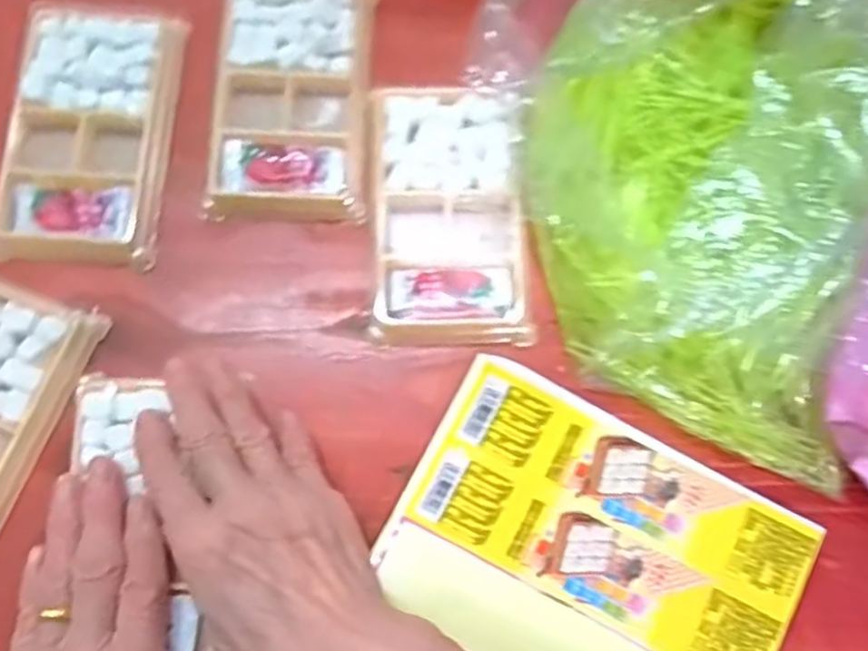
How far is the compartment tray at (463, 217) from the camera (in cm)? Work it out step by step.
Edge pixels: (453, 88), (448, 345)
Real size ≈ 12.6 cm
Size in the image = sqrt((453 - 448)^2 + (345 - 88)^2) = 257 px
Focal length ≈ 720 px
Depth = focal length * real size / size in the image = 720 * 12.6 / 257 = 35.3 cm
